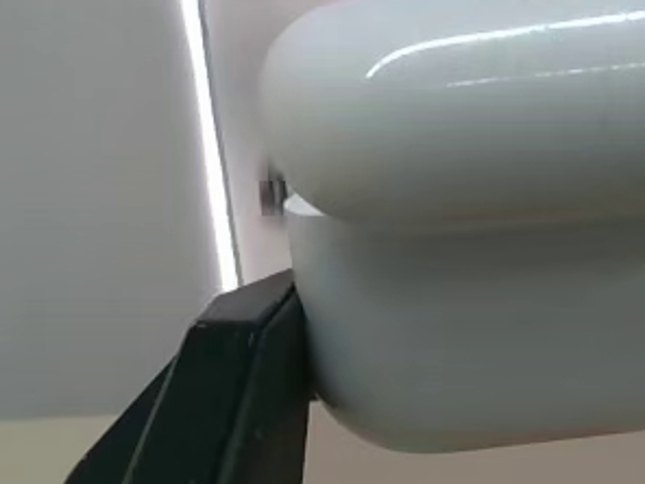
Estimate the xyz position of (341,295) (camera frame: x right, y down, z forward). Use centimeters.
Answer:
(0.2, 0.6, 9.0)

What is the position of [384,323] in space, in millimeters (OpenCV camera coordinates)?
(7, 8, 89)

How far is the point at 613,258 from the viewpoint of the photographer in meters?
0.084

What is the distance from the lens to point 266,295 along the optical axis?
0.312 feet

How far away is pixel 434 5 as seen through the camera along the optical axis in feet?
0.255

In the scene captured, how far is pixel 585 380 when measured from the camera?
8.9 cm

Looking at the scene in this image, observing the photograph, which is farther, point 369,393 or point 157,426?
point 369,393

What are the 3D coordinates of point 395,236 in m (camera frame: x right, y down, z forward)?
(0.007, -0.001, 0.084)

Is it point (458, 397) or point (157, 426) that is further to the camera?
point (458, 397)

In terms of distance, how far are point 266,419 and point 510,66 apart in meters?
0.038

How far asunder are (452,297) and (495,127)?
0.071ft

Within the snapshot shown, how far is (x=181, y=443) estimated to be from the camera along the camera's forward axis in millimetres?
68

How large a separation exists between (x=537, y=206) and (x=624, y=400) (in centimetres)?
2.7

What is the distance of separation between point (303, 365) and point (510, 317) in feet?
0.080

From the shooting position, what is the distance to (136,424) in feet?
0.236

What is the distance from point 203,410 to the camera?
7.2 centimetres

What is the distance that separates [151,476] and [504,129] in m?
0.040

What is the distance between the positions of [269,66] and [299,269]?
0.023m

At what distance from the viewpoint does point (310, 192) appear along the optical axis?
0.265ft

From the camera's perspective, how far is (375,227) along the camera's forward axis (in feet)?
0.273
